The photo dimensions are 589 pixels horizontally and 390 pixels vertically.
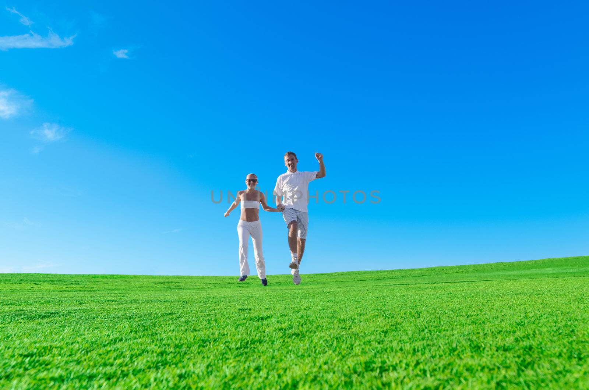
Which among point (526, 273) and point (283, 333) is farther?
point (526, 273)

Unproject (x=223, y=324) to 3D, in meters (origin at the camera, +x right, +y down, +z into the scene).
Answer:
(-0.56, 1.03, 2.74)

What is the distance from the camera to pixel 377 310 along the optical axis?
3363 millimetres

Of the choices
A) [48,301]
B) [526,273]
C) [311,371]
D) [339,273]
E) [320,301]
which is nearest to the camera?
[311,371]

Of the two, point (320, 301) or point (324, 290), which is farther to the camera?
point (324, 290)

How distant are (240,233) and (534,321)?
8347mm

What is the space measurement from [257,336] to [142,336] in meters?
0.79

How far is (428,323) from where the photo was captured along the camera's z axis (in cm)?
258

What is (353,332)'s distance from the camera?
2.33 metres

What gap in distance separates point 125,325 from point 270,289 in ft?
20.2

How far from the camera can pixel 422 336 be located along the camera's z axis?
214 cm

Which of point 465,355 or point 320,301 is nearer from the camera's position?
point 465,355

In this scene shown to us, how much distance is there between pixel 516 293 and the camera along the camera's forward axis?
489 centimetres

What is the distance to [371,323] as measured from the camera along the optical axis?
263 centimetres

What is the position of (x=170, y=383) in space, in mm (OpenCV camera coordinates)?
(-520, 793, 1454)

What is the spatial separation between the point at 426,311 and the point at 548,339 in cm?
131

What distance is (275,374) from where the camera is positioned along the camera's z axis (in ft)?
4.98

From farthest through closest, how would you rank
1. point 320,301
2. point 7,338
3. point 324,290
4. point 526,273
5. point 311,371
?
point 526,273
point 324,290
point 320,301
point 7,338
point 311,371

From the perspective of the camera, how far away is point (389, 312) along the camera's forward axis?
3.21m

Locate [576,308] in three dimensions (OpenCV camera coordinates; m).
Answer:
(2.51, 1.01, 3.08)

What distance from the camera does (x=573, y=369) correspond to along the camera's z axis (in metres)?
1.49

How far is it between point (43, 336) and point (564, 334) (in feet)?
10.9

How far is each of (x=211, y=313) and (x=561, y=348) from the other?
2776 mm
